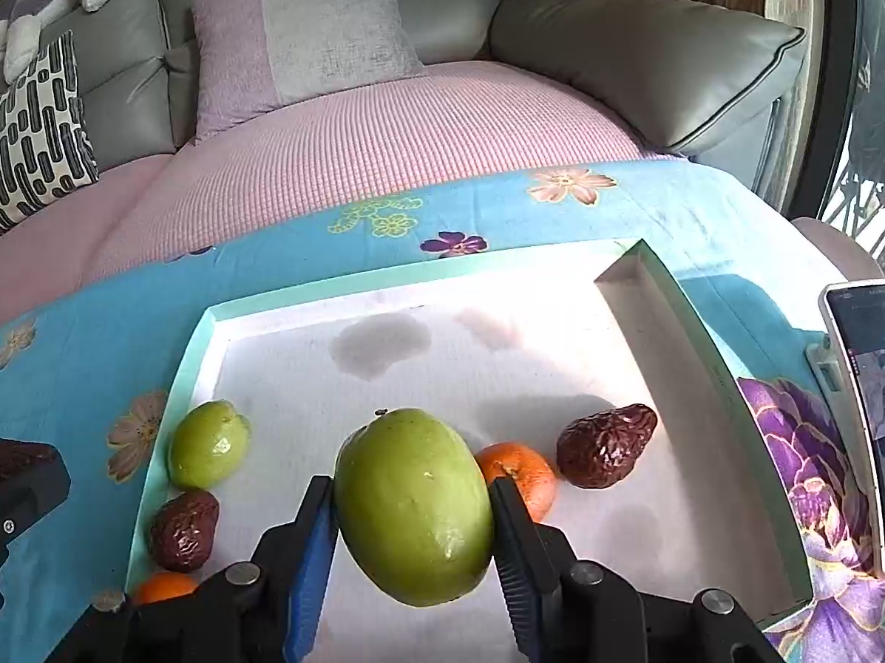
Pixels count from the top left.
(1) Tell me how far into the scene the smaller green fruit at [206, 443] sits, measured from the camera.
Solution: Approx. 20.8cm.
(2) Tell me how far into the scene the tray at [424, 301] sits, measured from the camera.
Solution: Approx. 28.5cm.
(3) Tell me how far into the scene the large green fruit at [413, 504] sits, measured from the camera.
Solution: Approx. 9.5cm.
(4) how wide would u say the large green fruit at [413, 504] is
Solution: Approx. 3.7cm.
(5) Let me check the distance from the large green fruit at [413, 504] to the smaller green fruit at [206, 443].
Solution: Approx. 15.2cm.
